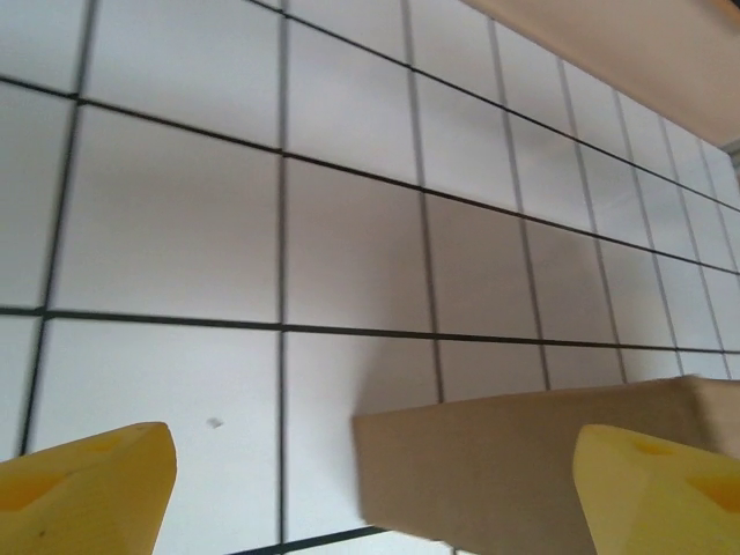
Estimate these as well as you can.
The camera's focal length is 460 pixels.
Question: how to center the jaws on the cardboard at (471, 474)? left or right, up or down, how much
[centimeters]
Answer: Right 3.7 centimetres; down 6.7 centimetres.

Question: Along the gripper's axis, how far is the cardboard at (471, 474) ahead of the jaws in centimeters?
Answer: 5.1 centimetres.

